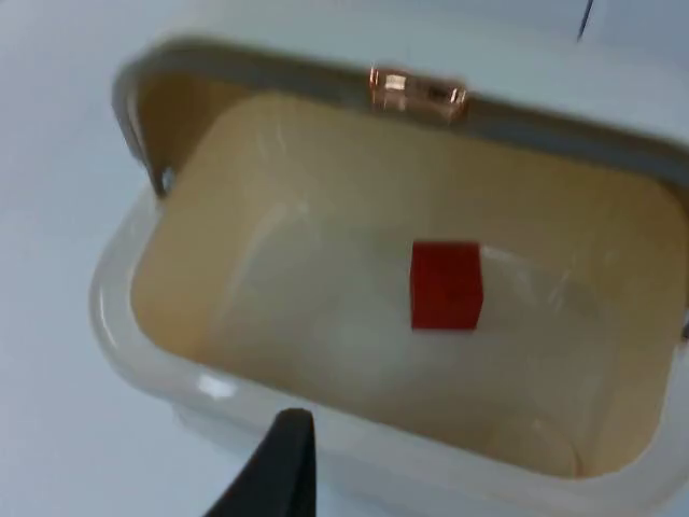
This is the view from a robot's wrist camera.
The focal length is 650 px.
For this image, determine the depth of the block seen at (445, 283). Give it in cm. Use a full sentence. Measured from the camera, the block seen at (445, 283) is 46.9 cm away.
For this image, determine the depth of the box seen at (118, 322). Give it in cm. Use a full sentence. Measured from the camera, the box seen at (118, 322) is 37.6 cm away.
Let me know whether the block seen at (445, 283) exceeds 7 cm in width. No.
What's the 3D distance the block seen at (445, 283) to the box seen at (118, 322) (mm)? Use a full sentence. The distance of the block seen at (445, 283) from the box seen at (118, 322) is about 222 mm.
